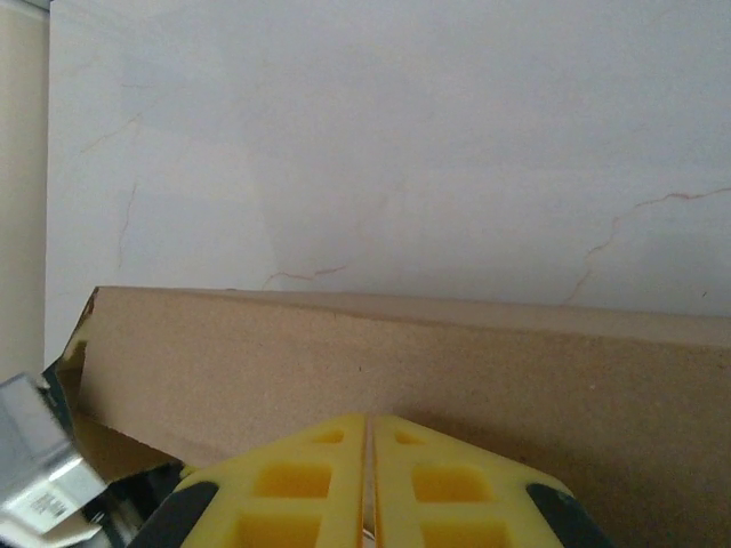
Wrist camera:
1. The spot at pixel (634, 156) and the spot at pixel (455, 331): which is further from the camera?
spot at pixel (634, 156)
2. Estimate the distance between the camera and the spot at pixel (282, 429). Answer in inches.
4.5
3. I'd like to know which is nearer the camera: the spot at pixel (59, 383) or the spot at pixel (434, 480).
spot at pixel (434, 480)
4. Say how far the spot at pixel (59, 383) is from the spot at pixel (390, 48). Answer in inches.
10.1
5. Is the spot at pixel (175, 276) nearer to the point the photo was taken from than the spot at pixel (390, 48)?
No
